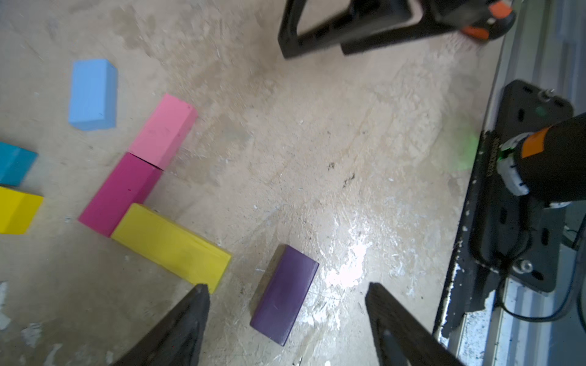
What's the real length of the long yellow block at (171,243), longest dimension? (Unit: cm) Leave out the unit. 9.0
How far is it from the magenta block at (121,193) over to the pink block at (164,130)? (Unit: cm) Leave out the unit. 5.8
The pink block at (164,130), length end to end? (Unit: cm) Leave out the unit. 5.9
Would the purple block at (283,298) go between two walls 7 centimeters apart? Yes.
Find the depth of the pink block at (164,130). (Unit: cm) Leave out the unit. 17.9
